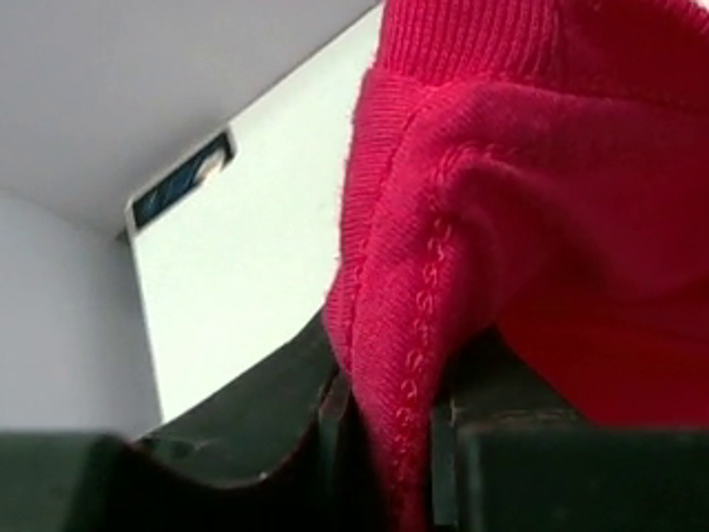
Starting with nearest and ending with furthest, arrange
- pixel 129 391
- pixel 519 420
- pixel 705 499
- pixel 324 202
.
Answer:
1. pixel 705 499
2. pixel 519 420
3. pixel 324 202
4. pixel 129 391

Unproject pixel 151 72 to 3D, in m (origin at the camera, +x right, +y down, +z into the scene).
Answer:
(-0.146, -0.141, 0.640)

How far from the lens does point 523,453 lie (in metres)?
0.034

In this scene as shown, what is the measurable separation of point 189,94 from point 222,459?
62.0cm

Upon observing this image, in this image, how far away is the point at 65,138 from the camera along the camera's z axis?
0.667m

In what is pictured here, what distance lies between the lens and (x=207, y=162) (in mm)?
693

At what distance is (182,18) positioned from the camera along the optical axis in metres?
0.608

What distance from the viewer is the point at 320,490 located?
0.071 meters

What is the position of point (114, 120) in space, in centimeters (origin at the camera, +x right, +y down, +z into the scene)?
(-17.9, -10.9, 66.5)

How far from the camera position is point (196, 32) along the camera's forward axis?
2.034 ft

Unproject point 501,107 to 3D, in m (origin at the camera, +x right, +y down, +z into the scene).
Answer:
(0.015, -0.017, 0.089)

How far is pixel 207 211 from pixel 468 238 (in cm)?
59.8

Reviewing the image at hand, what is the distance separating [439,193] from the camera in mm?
88

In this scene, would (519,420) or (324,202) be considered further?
(324,202)

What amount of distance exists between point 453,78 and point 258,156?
579 mm

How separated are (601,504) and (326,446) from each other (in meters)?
0.048

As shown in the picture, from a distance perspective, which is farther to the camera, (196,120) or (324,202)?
(196,120)

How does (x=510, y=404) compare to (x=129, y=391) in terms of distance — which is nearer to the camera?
(x=510, y=404)

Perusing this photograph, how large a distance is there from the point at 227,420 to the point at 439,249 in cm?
2.7

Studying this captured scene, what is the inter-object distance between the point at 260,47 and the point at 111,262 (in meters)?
0.229

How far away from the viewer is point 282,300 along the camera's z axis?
596 millimetres

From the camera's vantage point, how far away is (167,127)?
2.250 feet

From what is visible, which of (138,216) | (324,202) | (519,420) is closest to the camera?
(519,420)
